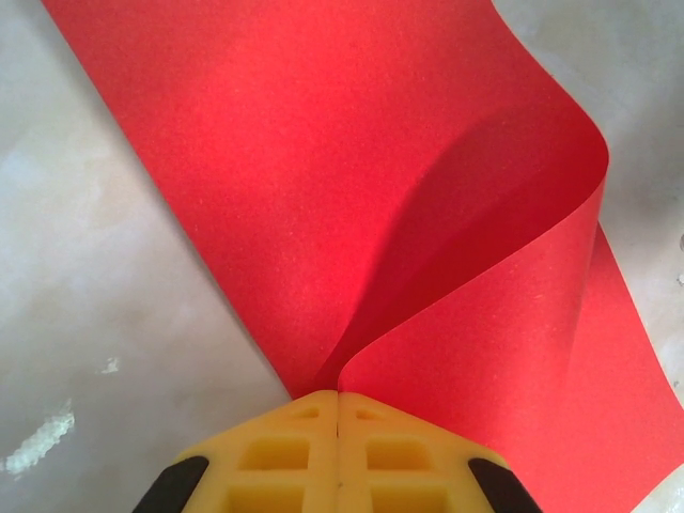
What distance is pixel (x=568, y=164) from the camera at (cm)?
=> Roughly 11.3 cm.
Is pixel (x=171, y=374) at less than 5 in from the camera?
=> yep
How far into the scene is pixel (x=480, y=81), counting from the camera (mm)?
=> Maybe 105 mm.
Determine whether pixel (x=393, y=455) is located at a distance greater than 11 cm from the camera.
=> nope
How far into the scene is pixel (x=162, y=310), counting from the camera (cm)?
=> It's about 8.6 cm away.
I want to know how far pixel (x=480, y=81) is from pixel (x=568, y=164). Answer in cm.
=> roughly 3.3 cm
